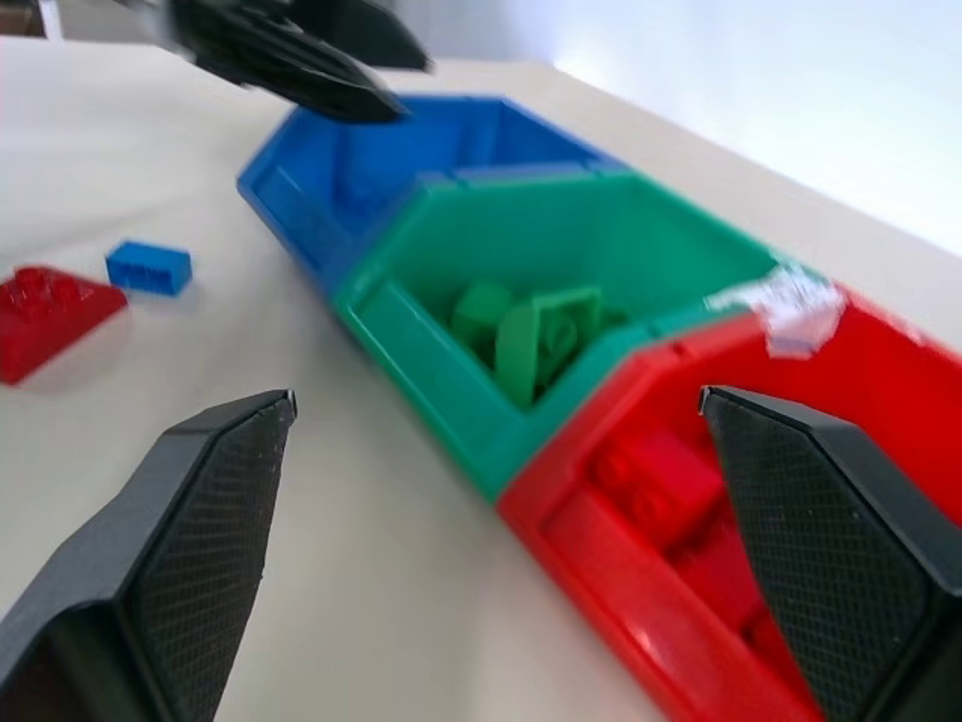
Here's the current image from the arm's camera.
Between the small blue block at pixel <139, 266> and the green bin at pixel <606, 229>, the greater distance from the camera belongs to the green bin.
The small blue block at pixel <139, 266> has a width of 22mm.
